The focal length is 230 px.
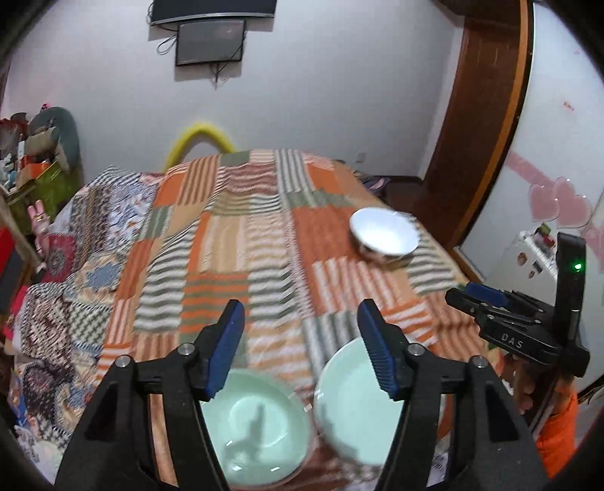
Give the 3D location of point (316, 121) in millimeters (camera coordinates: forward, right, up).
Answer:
(1518, 97, 890)

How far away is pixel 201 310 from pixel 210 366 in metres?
0.303

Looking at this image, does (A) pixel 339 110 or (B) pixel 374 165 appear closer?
(A) pixel 339 110

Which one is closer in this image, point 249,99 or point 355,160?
point 249,99

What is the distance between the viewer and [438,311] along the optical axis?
1.133 ft

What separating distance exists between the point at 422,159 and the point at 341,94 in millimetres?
1235

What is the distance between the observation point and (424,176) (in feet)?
7.179

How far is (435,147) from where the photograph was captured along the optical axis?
193.5 centimetres

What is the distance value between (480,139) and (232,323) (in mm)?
2240

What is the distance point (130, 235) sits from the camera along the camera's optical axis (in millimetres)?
573

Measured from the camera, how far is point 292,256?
0.432 metres

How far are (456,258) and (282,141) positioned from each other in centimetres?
146.4

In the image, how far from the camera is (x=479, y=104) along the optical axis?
1.294 m

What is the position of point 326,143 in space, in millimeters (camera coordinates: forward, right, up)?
(1673, 185, 780)

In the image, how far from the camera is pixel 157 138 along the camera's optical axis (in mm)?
1169

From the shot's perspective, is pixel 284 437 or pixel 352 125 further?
pixel 352 125

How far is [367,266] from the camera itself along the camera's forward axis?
43.4 cm

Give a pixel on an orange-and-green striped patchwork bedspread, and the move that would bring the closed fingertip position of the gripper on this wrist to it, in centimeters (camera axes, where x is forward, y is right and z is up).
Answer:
(241,242), offset (31.9, -12.2, 3.8)
